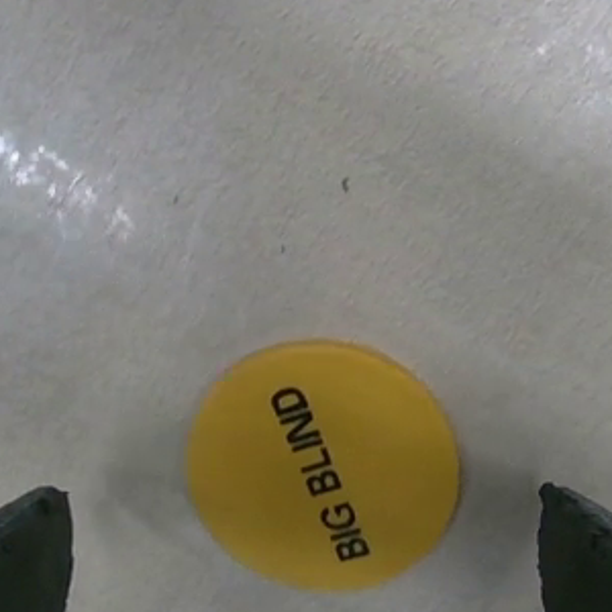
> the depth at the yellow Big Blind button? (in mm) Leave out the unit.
154
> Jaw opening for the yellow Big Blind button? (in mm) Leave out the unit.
47
